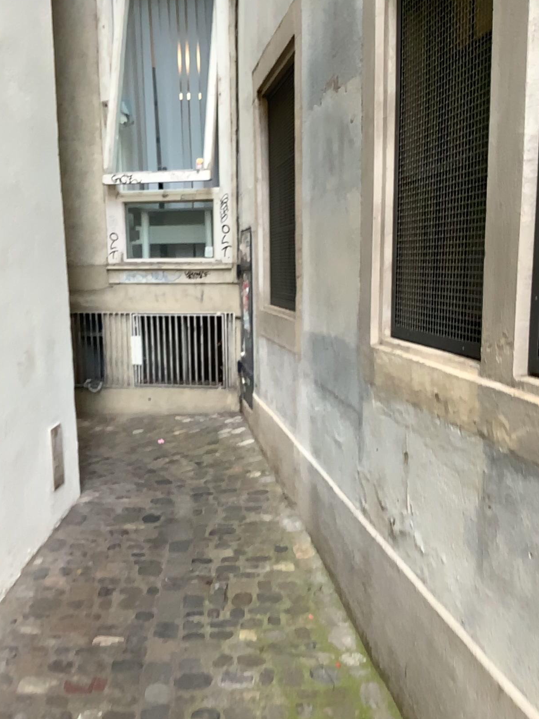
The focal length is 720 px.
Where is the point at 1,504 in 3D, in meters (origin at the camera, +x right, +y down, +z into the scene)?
(-1.05, 0.57, 2.78)

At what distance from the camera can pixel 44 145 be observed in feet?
11.3

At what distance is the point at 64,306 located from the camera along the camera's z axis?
12.5 ft

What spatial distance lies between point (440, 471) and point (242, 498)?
215cm

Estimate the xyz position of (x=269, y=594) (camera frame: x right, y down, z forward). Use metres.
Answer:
(0.00, 0.93, 2.81)

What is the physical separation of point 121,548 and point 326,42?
90.5 inches

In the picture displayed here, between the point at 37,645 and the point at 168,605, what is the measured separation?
0.50 meters

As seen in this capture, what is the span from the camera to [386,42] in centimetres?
217

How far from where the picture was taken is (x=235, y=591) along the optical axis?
2.84m

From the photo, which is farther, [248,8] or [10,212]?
[248,8]

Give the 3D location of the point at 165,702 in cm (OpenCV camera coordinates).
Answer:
(-32, 106, 219)

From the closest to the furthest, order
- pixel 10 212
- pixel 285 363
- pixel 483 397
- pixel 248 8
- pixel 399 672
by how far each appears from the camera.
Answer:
pixel 483 397 < pixel 399 672 < pixel 10 212 < pixel 285 363 < pixel 248 8

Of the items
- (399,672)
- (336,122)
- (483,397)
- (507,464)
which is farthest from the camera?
(336,122)

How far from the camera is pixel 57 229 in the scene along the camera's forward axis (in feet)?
11.9

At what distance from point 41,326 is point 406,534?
1.99 meters

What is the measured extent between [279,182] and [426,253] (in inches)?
88.5

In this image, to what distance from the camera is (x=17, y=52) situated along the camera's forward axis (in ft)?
9.98

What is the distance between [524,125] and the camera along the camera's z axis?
1.43 meters

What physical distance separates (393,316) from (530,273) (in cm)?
91

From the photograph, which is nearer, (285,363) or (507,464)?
(507,464)

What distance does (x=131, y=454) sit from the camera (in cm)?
454

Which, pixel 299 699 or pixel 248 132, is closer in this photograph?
pixel 299 699

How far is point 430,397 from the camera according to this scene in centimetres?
187
